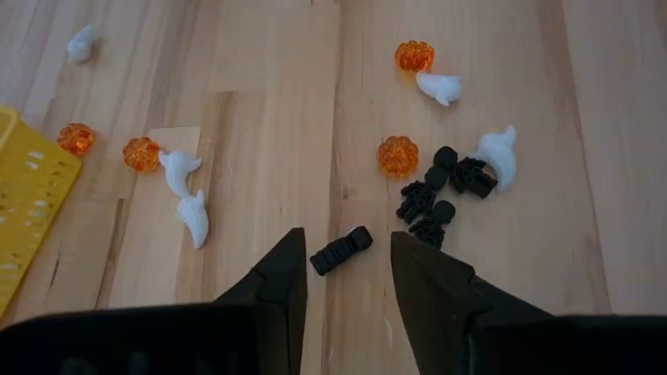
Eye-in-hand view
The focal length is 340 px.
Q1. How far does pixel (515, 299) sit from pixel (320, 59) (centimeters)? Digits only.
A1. 19.8

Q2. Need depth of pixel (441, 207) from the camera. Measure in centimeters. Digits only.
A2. 17.3

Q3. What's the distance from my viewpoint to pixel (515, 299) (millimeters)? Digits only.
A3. 67

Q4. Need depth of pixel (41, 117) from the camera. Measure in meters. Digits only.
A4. 0.261

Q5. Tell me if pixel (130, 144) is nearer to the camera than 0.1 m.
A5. Nope.

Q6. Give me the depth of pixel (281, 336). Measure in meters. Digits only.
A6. 0.062

